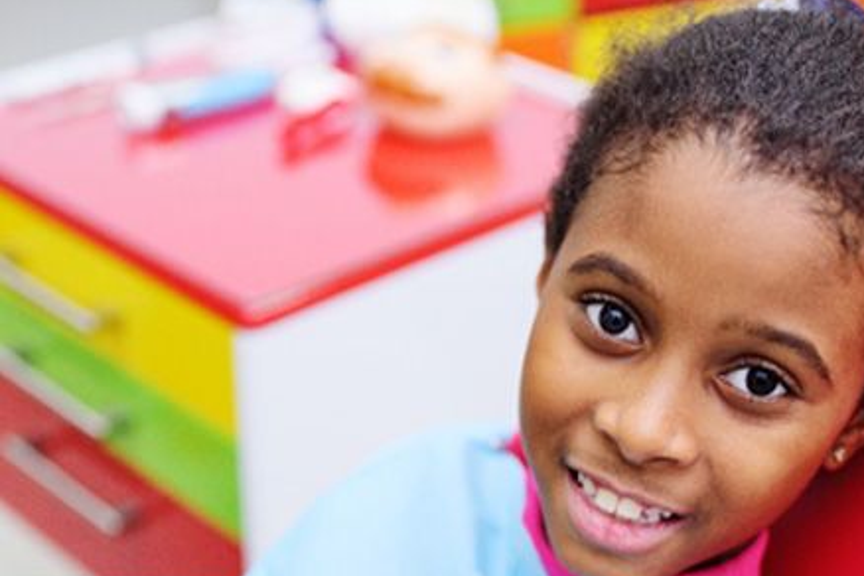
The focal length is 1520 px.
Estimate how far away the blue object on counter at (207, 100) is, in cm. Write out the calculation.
Endpoints: (119, 110), (275, 87)
Actual size ≈ 15.3 cm
Size in pixels = √((275 - 119)² + (110 - 87)²) = 158 px
Depth = focal length · actual size / size in pixels = 1520 · 15.3 / 158 = 147.2 cm
